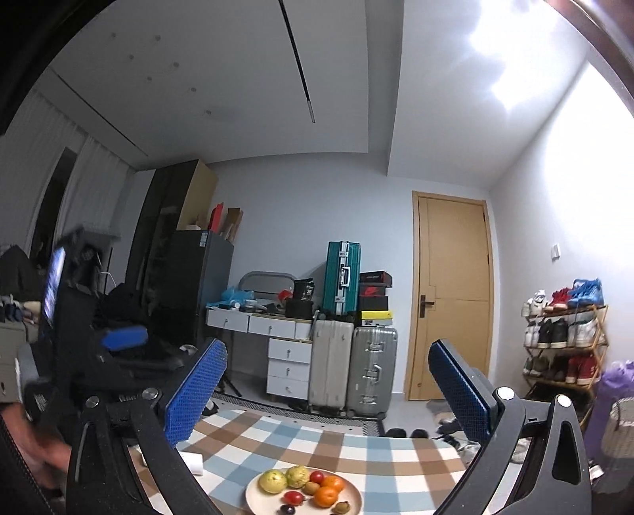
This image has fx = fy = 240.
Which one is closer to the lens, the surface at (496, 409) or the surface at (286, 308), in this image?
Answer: The surface at (496, 409).
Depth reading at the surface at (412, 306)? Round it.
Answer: 2.6 m.
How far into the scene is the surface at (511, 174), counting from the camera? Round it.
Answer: 2.2 m.
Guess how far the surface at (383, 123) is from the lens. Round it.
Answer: 2.4 m.
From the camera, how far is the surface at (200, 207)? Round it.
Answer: 2.9 m.
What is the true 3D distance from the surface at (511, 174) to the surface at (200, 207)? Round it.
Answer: 4.2 m.
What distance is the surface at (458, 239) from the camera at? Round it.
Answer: 2.8 m.
